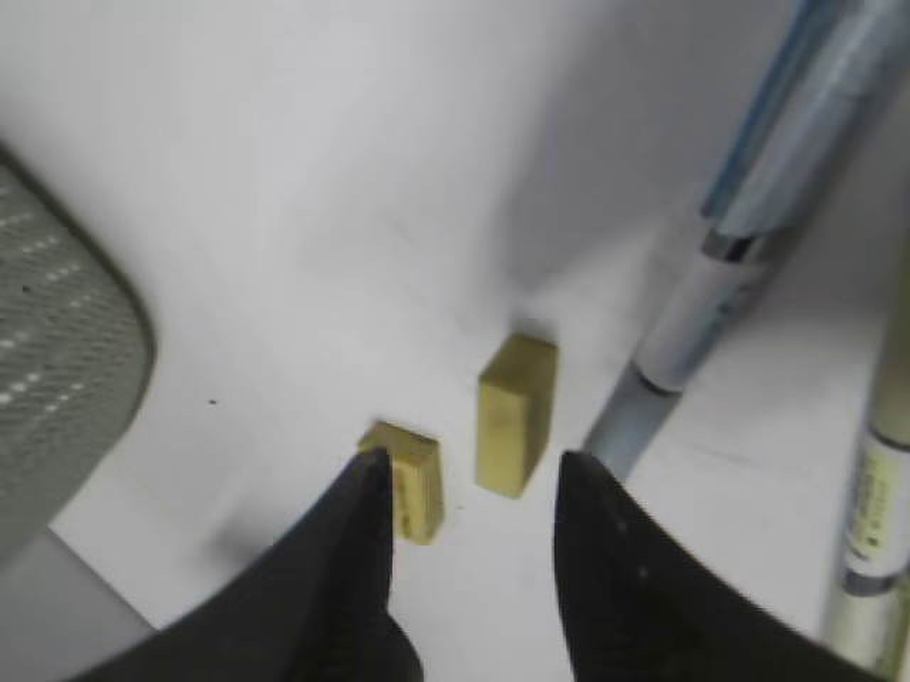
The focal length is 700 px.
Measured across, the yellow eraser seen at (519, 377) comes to 1.8cm.
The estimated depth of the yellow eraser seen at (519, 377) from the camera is 16.0cm.
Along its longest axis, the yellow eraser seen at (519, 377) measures 4.1cm.
